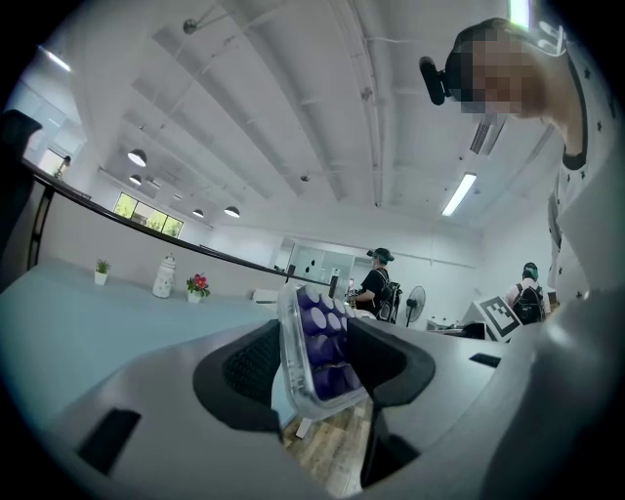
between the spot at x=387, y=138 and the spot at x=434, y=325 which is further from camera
the spot at x=434, y=325
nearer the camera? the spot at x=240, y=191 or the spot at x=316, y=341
the spot at x=316, y=341
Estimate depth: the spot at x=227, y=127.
246cm
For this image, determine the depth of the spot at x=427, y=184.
253cm
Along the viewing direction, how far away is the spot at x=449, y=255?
277cm
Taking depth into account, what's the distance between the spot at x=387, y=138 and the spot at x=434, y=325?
359cm
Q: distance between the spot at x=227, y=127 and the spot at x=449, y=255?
591cm
